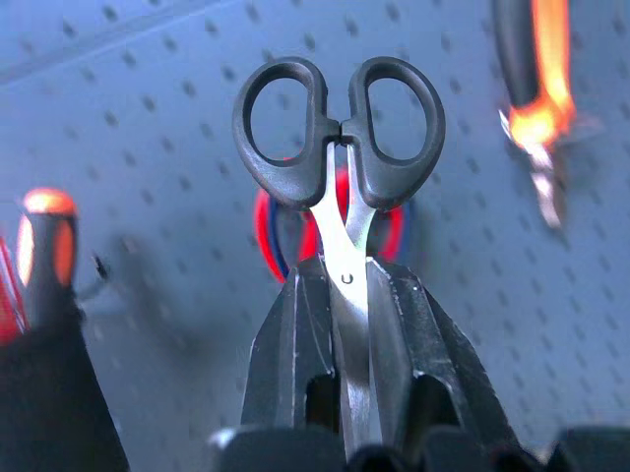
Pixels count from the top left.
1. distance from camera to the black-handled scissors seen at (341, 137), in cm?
10.7 cm
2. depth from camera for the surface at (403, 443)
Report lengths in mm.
66 mm
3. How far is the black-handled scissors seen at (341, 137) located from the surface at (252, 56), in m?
0.146 m
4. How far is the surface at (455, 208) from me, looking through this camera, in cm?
25.3 cm
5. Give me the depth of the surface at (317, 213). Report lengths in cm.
10.0 cm
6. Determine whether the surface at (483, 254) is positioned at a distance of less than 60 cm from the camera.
Yes
